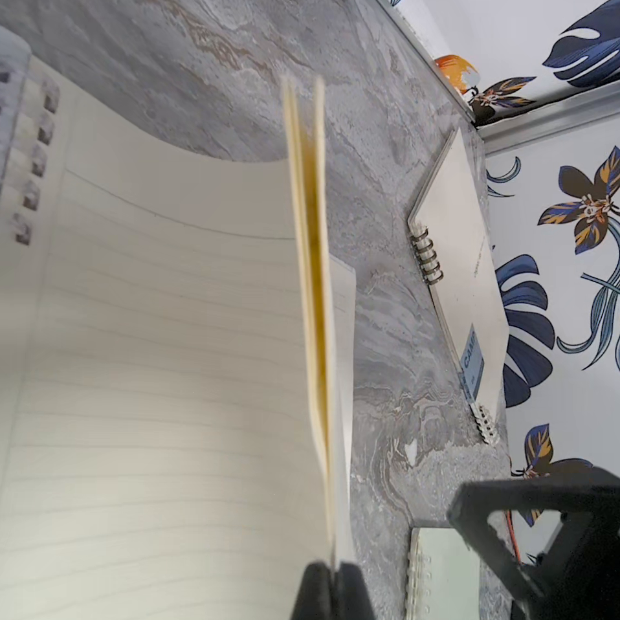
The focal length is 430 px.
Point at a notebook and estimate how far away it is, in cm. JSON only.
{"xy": [451, 244], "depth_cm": 40.4}
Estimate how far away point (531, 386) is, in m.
0.62
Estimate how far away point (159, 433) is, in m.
0.15
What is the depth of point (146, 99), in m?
0.16
